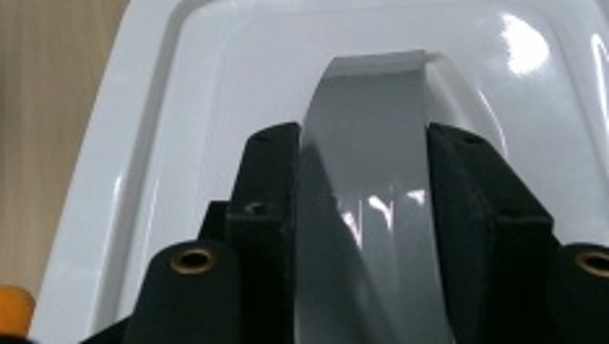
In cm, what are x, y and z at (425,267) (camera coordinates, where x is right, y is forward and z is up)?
(1.7, 8.2, -1.3)

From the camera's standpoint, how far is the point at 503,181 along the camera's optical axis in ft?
0.25

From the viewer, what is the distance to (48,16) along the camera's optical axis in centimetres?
37.7

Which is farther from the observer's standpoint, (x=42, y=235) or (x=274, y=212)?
(x=42, y=235)

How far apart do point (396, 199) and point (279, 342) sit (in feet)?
0.09

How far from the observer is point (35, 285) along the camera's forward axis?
0.28 meters

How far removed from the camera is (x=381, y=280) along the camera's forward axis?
0.08 m

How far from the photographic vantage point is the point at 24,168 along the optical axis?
12.50 inches

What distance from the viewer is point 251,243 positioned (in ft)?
0.23

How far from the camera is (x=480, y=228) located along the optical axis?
0.236 ft

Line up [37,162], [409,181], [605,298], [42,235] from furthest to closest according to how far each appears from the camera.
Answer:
[37,162]
[42,235]
[409,181]
[605,298]

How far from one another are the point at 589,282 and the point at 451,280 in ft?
0.07

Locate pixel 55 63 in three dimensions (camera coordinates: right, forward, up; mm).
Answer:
(-157, 354, 69)

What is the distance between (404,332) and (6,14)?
0.40m

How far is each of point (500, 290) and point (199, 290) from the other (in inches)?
1.45

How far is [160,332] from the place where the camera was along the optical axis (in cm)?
5.8

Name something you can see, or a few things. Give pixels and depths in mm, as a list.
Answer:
- curved grey handle (378, 246): 84 mm

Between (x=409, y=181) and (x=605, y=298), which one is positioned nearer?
(x=605, y=298)
